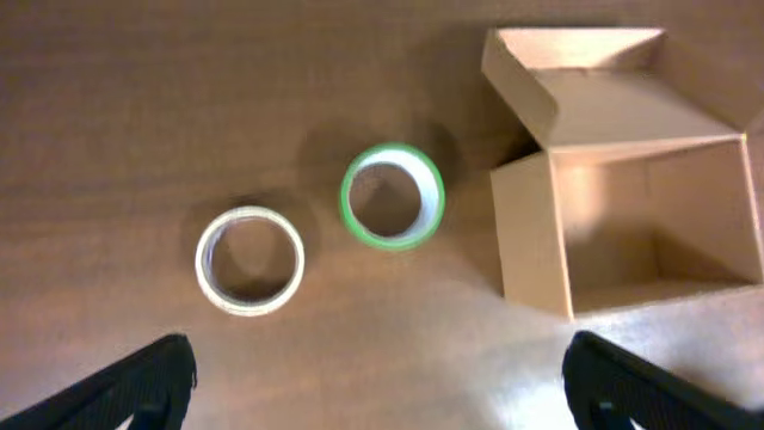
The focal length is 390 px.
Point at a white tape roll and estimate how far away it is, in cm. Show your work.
Position in the image: (240, 308)
Opposite edges: (249, 207), (249, 315)
Size in the image = 315 − 207 = 108 px
True size ≈ 9.4 cm
Depth = focal length × true size ÷ size in the image = 390 × 9.4 ÷ 108 = 33.9 cm
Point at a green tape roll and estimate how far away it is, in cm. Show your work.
Position in the image: (394, 154)
Opposite edges: (380, 248), (405, 145)
Size in the image = √((405 − 380)² + (248 − 145)²) = 106 px
True size ≈ 9.2 cm
Depth = focal length × true size ÷ size in the image = 390 × 9.2 ÷ 106 = 33.8 cm
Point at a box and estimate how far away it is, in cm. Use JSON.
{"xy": [627, 219], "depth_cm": 42.6}
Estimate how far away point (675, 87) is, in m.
0.404
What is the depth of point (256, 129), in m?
0.364
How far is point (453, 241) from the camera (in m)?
0.390
